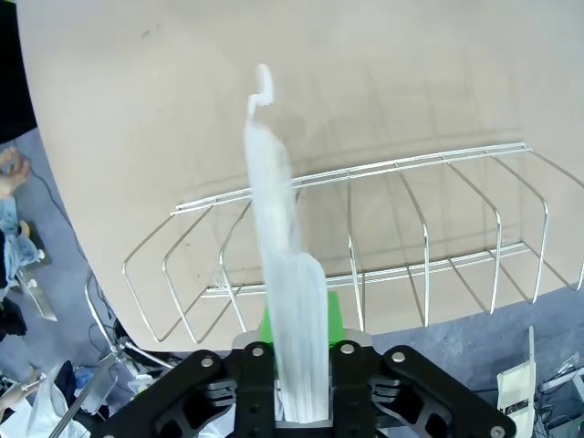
Can you estimate how far the spot at <550, 246> is from the spot at <140, 54> in cm? 40.4 cm.
Can you estimate how far the spot at <505, 258> is from the spot at <546, 249> in cm? 4.8 cm.
Can you estimate how far the spot at <455, 78> is from the spot at <162, 281> in cm? 32.5 cm.
Checking: how far is the spot at <120, 338> from my camera right now in cm? 151.9 cm.
How much further from the lens than the spot at <505, 258> is the spot at <162, 281> in cm? 6.8 cm.
Which one is deeper in the image, the spot at <455, 78> or the spot at <550, 246>? The spot at <550, 246>.
Distance of the spot at <140, 54> from the lens in cm? 23.4 cm.
distance from camera to the spot at <546, 249> in cm? 24.3 cm.
